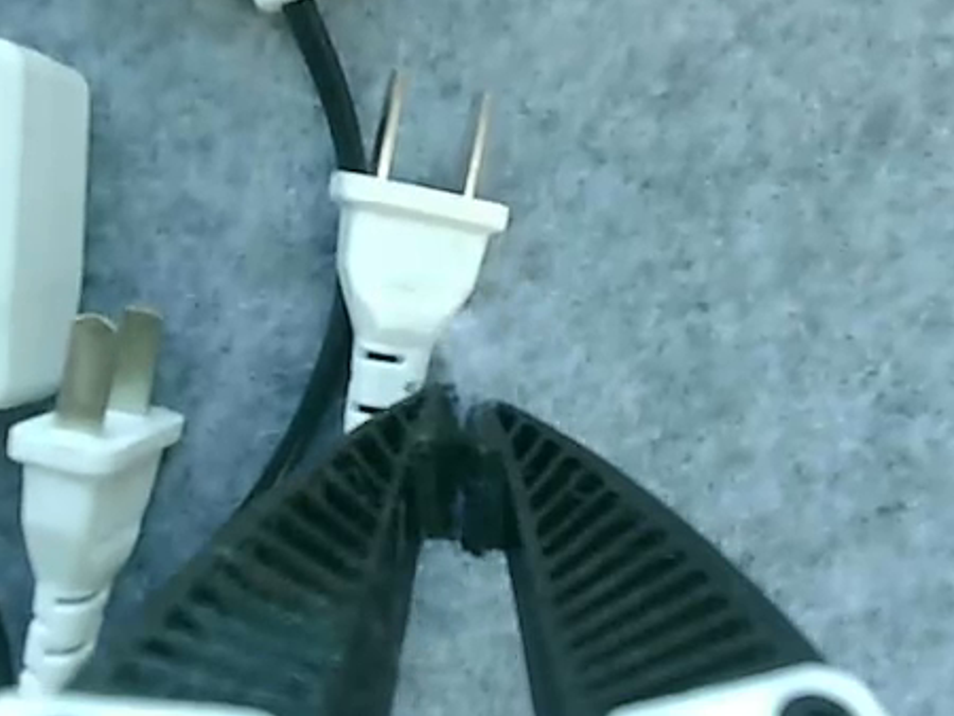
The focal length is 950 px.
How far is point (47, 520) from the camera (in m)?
0.122
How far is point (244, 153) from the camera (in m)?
0.143
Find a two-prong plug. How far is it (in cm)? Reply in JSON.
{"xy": [90, 452], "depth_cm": 12.0}
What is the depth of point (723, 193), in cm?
14.1
